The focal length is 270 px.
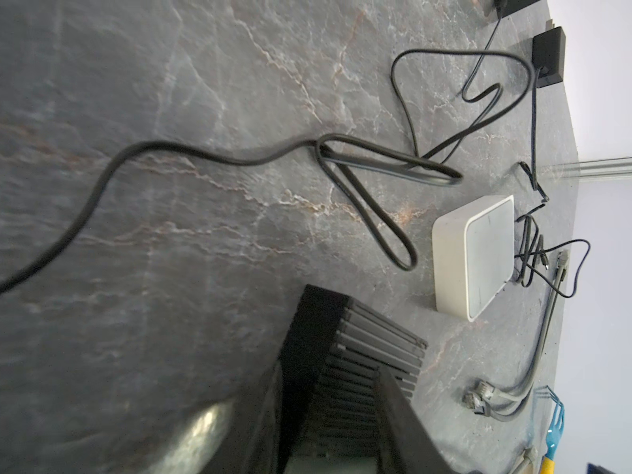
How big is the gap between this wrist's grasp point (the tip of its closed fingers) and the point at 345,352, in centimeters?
1.5

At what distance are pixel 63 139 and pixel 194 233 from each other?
0.124 feet

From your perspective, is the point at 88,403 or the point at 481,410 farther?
the point at 481,410

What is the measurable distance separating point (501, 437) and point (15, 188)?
46.7 centimetres

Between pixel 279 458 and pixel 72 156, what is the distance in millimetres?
99

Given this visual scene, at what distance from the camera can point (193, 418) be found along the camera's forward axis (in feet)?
0.301

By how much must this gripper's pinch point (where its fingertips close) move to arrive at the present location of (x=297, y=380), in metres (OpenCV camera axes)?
(-0.008, -0.002, 0.000)

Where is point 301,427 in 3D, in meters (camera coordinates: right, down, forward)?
(-0.004, 0.056, 0.086)

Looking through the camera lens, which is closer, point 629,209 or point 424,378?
point 424,378

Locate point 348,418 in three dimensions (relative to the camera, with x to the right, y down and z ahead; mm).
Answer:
(12, 61, 97)

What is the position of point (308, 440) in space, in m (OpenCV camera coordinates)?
(-0.002, 0.062, 0.087)

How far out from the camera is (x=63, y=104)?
6.7cm

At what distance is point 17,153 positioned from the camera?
0.063 metres

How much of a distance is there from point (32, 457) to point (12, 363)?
23 mm

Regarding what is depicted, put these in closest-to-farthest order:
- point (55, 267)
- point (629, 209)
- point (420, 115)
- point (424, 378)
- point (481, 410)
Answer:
point (55, 267) < point (420, 115) < point (424, 378) < point (481, 410) < point (629, 209)

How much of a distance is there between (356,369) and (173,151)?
9.3cm

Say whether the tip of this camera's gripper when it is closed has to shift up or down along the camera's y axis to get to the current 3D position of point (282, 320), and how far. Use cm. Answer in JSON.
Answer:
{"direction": "up", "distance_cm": 1.7}

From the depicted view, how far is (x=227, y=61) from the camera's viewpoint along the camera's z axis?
0.091m

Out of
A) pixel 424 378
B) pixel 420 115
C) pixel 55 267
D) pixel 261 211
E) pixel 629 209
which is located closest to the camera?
pixel 55 267

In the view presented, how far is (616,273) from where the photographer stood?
1.939 feet

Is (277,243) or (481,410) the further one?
(481,410)

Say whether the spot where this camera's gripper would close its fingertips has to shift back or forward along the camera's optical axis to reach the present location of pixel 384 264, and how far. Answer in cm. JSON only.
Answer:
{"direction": "forward", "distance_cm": 5.8}

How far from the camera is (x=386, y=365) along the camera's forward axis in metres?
0.111

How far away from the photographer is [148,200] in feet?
0.260

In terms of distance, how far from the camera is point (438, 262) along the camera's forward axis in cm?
18.5

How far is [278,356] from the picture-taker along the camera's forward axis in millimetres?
110

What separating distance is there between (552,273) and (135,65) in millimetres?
648
